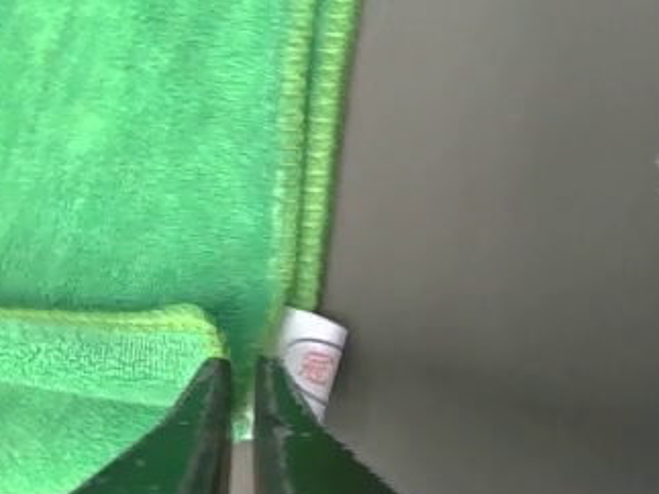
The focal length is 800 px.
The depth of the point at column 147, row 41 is 19 cm.
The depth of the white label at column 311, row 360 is 16 cm.
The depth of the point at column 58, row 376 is 19 cm.
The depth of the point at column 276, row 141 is 17 cm.
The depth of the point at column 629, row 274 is 13 cm.
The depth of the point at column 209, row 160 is 18 cm.
